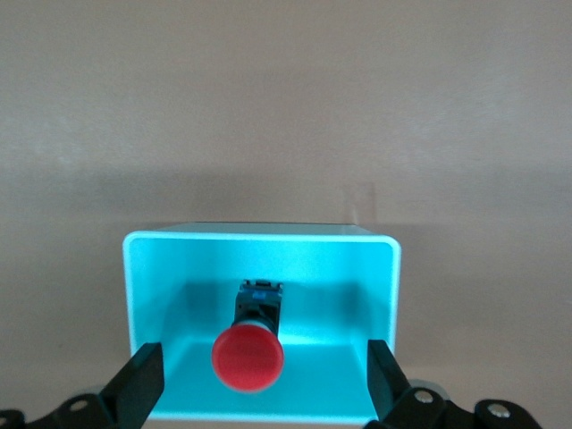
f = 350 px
In this picture, how far from the camera is the surface at (434, 331), in m? Answer in a sentence. The surface at (434, 331) appears at a camera distance of 0.262 m.
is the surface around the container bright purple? no, it's a dull greyish brown
For the log: distance between the red button near (249, 357) and the surface at (479, 335), in m? Answer in a sentence. The distance separating the red button near (249, 357) and the surface at (479, 335) is roughly 0.184 m.
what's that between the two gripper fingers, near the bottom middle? it's a red push button with a black base.
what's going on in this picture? a robot gripper's black fingers are at the bottom of the view, by a light blue bin with a red push button in it on a plain greyish-brown surface.
